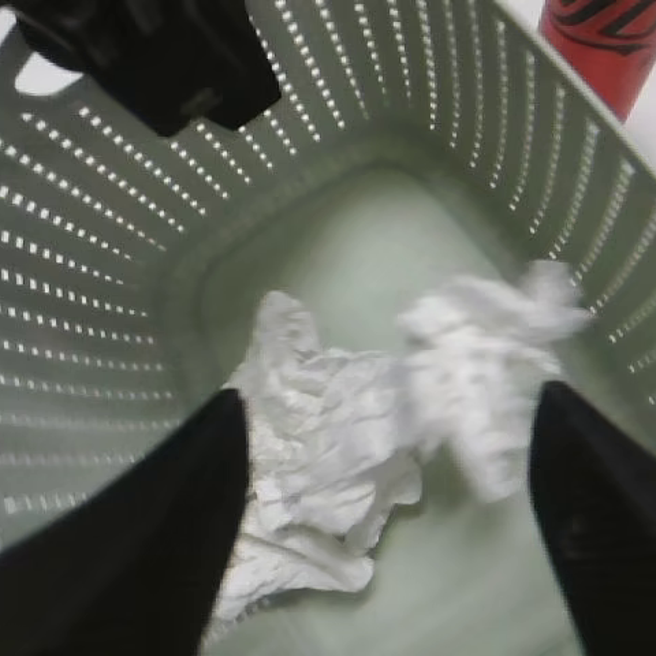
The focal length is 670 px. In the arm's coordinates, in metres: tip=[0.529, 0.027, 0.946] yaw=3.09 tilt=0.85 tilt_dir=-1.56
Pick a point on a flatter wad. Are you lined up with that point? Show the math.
Flatter wad: pixel (304, 451)
Where the gripper would land if it went straight down: (417, 534)
Error right in the image ≈ -0.046 m
Error up in the image ≈ 0.032 m
Image right, in the arm's axes = (cos(yaw), sin(yaw)) = (cos(3.09), sin(3.09)) = (-0.999, 0.052)
Image up, in the arm's axes = (-sin(yaw), cos(yaw)) = (-0.052, -0.999)
Move = error right * image right + error up * image up = -0.046 * (-0.999, 0.052) + 0.032 * (-0.052, -0.999) = (0.044, -0.034) m
New position = tip + move = (0.529, 0.027) + (0.044, -0.034) = (0.573, -0.007) m
Distance to move = sqrt(0.044^2 + (-0.034)^2) = 0.056 m
Lined up (within 0.02 m)? 0.056 >= 0.02, so no
